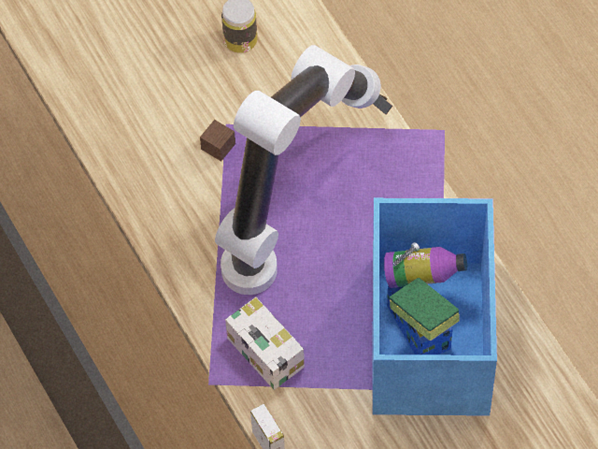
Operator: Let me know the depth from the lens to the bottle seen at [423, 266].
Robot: Approximately 4.00 metres.
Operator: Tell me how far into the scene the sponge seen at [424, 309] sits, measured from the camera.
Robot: Approximately 3.95 metres.
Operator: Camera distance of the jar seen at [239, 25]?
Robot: Approximately 4.30 metres.
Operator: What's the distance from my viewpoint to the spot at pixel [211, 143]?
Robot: Approximately 4.24 metres.
